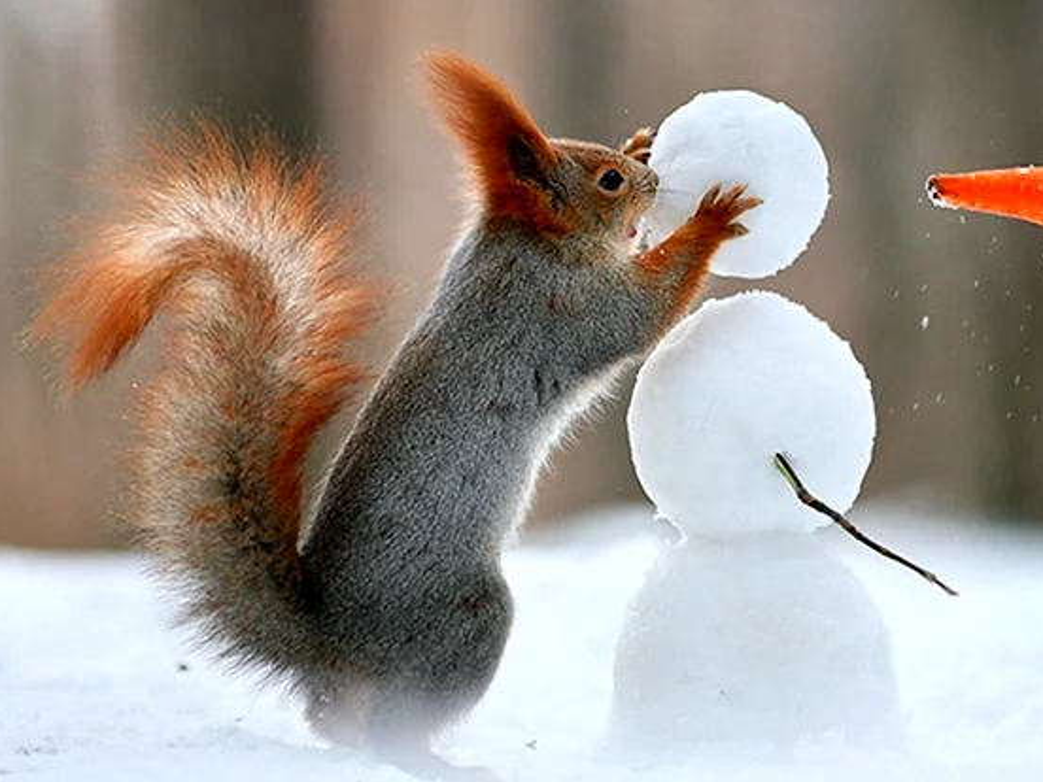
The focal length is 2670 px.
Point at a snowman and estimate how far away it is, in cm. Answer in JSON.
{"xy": [745, 471], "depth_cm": 87.8}
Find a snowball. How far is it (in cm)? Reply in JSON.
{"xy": [752, 650], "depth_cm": 84.9}
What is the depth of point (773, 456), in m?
0.880
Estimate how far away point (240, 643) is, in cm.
86.5
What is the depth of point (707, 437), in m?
0.878
